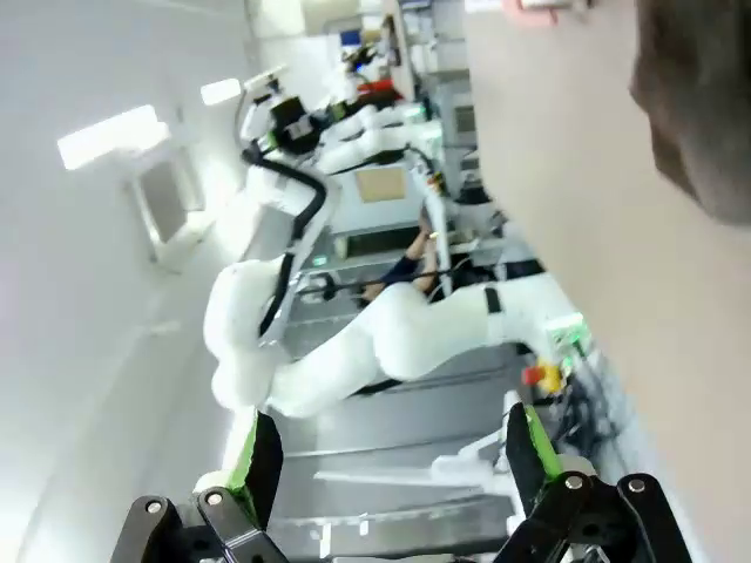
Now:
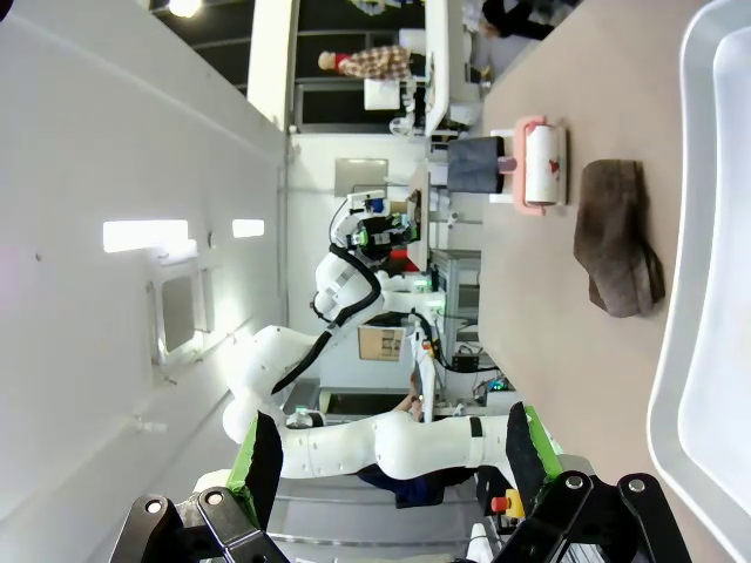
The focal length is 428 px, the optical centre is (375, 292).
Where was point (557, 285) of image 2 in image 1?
[589, 128]
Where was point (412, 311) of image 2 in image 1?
[407, 146]
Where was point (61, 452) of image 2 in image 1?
[80, 388]
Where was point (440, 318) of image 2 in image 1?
[440, 149]
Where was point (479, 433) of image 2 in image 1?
[497, 308]
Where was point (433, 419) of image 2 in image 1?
[448, 257]
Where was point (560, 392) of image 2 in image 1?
[603, 286]
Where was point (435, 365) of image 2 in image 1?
[443, 200]
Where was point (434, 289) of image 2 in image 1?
[428, 117]
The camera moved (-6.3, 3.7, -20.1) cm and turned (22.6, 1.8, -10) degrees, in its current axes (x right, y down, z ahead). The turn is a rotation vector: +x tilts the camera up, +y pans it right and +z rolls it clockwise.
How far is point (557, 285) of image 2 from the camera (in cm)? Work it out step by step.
Same point in image 1: (589, 128)
Lens distortion: too large to triangulate
Estimated depth ~ 57.6 cm
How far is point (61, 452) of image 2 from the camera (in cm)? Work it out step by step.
Same point in image 1: (80, 388)
Lens distortion: too large to triangulate
Estimated depth ~ 162.8 cm
